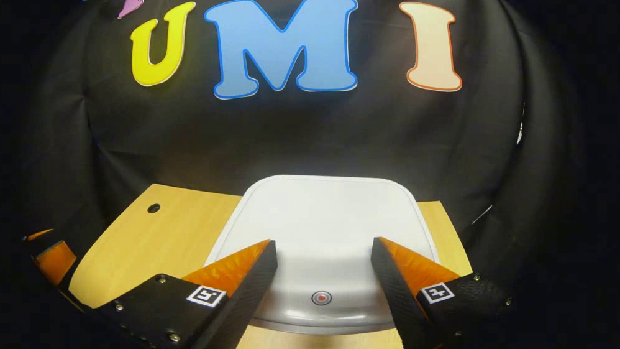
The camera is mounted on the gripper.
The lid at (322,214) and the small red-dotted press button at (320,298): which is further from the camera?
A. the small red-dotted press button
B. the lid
B
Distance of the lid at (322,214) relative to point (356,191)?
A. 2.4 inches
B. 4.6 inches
A
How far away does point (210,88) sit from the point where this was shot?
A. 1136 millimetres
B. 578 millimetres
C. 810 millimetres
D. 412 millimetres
D
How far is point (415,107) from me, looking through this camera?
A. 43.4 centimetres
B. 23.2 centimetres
A
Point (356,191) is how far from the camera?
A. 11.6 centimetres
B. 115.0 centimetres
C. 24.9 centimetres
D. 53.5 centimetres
C
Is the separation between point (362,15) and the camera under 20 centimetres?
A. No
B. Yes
A
